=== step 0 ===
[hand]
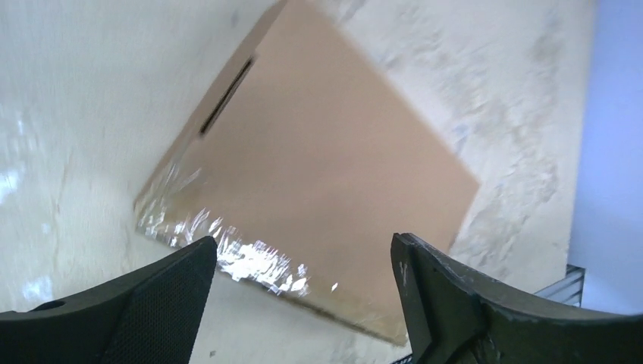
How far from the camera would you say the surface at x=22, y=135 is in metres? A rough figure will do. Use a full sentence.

The distance between the lens and the surface at x=22, y=135 is 0.20 m.

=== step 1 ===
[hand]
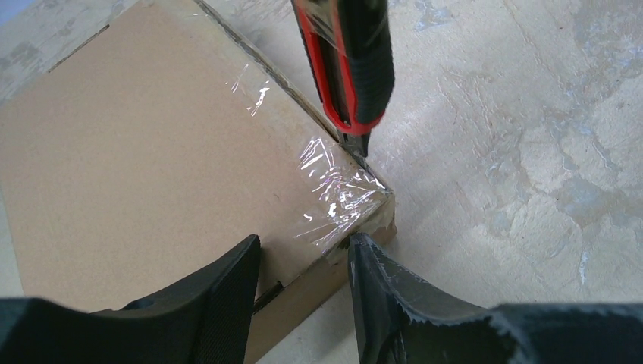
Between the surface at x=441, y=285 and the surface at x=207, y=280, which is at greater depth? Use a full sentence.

Of the surface at x=441, y=285 and the surface at x=207, y=280, the more remote from the camera is the surface at x=441, y=285.

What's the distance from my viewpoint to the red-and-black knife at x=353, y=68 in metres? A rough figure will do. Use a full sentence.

The red-and-black knife at x=353, y=68 lies at roughly 0.09 m from the camera.

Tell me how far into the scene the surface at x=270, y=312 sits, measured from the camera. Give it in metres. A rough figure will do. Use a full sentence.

The picture puts the surface at x=270, y=312 at a depth of 0.15 m.

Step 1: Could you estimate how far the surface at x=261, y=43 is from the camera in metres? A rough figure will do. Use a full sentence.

The surface at x=261, y=43 lies at roughly 0.29 m from the camera.

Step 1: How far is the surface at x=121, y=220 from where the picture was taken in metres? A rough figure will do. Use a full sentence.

Relative to the camera, the surface at x=121, y=220 sits at a depth of 0.18 m.

